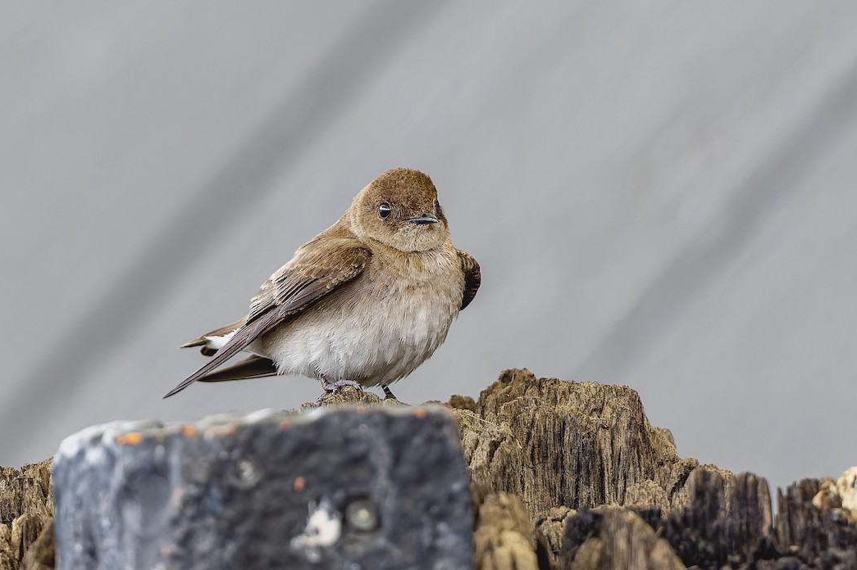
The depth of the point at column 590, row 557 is 33 cm.
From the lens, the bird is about 50 cm away.
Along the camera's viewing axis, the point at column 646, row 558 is 32 cm out.
